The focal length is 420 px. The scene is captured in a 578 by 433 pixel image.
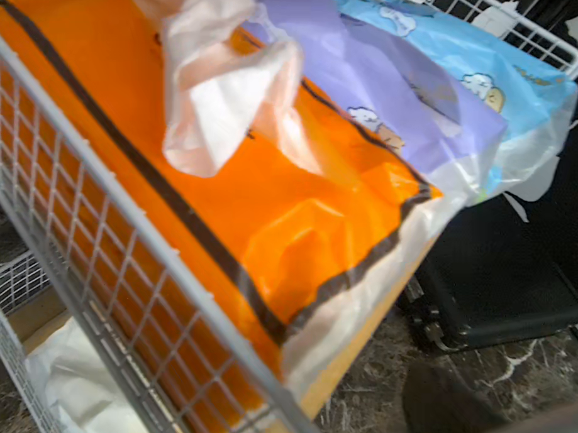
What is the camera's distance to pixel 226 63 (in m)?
0.098

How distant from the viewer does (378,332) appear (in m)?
0.530

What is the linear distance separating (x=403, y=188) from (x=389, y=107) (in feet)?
0.205

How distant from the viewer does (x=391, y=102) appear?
0.194 m

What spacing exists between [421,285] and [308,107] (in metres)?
0.420

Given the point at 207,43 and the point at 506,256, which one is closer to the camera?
the point at 207,43

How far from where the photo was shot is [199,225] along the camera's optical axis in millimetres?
107

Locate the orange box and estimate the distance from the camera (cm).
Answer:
(194, 204), 10.9 cm

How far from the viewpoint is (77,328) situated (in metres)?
0.304

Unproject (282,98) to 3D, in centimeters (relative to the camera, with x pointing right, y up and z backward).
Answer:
(-0.2, 3.0, -11.2)

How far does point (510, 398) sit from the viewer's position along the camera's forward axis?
566 millimetres

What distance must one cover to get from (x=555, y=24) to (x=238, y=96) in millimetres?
749

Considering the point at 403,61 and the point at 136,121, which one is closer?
the point at 136,121

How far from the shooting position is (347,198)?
123mm

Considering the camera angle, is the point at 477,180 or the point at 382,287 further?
the point at 477,180

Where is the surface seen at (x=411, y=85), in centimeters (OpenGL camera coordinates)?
(5.3, 5.7, -20.0)

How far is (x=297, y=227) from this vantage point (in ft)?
0.369

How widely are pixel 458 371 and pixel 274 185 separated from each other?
50.1cm
